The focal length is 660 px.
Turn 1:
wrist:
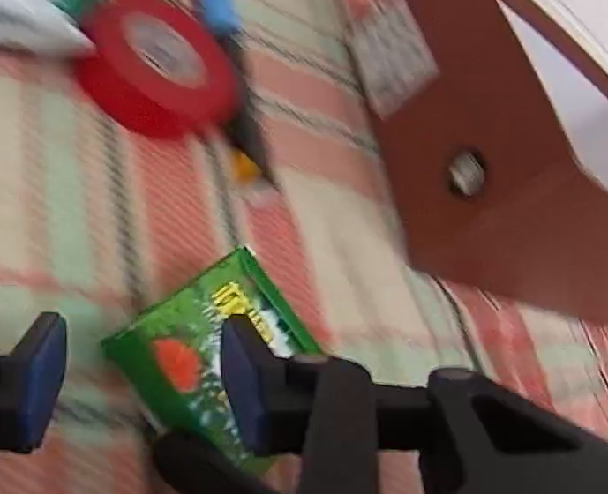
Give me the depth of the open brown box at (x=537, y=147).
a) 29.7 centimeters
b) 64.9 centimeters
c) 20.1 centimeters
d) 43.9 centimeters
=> a)
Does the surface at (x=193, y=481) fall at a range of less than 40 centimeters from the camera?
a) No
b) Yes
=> b)
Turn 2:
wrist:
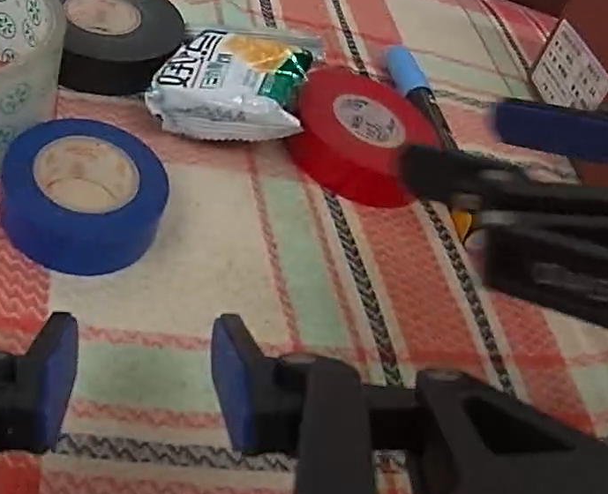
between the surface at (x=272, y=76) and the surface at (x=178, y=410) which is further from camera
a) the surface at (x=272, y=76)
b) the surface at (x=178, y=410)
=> a)
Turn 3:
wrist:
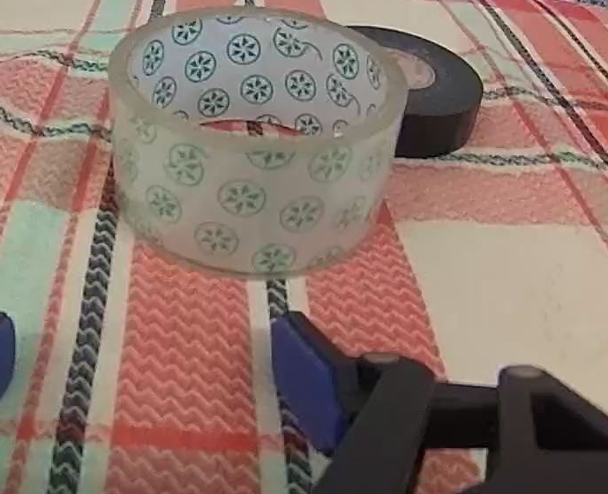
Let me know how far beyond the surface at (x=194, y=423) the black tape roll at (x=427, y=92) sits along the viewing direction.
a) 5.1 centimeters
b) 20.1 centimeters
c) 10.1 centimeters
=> c)
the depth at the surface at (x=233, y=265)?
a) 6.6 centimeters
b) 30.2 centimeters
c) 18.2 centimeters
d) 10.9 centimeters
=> c)
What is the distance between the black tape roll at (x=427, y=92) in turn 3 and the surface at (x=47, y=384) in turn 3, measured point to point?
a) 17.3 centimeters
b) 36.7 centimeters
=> a)
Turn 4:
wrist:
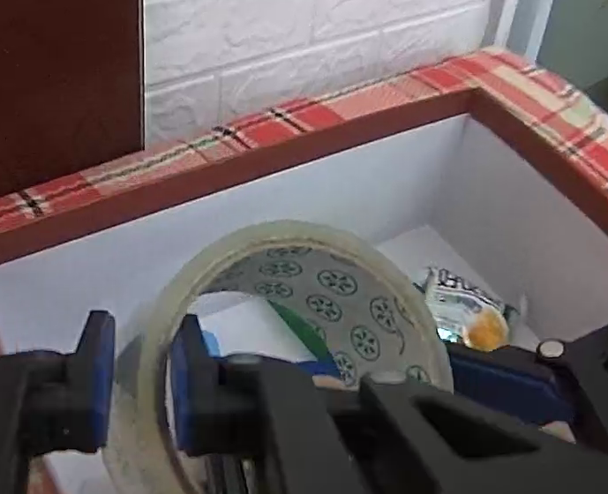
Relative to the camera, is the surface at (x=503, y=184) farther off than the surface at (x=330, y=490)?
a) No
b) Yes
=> b)
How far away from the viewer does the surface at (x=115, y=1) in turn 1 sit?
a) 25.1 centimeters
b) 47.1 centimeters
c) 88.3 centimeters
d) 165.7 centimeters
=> a)
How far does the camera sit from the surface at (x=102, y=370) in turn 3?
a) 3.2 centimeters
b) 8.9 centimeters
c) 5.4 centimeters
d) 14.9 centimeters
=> d)
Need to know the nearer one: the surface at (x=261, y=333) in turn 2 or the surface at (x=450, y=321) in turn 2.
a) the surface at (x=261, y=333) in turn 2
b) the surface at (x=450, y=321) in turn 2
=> a)
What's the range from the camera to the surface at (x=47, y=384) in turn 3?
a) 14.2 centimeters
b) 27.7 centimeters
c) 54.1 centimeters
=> a)
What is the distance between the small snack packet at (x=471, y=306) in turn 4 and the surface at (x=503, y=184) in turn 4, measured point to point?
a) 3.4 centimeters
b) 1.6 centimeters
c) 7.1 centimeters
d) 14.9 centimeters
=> c)
